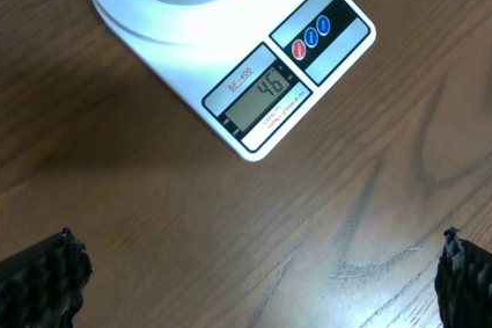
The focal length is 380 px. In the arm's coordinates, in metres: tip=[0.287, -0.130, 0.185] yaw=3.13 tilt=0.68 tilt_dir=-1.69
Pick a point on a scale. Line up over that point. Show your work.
Scale: at (251, 51)
Where the gripper would land: (241, 226)
Error right in the image ≈ 0.004 m
Error up in the image ≈ 0.129 m
Image right, in the arm's axes = (cos(yaw), sin(yaw)) = (cos(3.13), sin(3.13)) = (-1.000, 0.012)
Image up, in the arm's axes = (-sin(yaw), cos(yaw)) = (-0.012, -1.000)
Move = error right * image right + error up * image up = 0.004 * (-1.000, 0.012) + 0.129 * (-0.012, -1.000) = (-0.006, -0.129) m
New position = tip + move = (0.287, -0.130) + (-0.006, -0.129) = (0.281, -0.259) m
Length of the move = sqrt((-0.006)^2 + (-0.129)^2) = 0.129 m
Lined up already (within 0.02 m)? 0.129 >= 0.02, so no
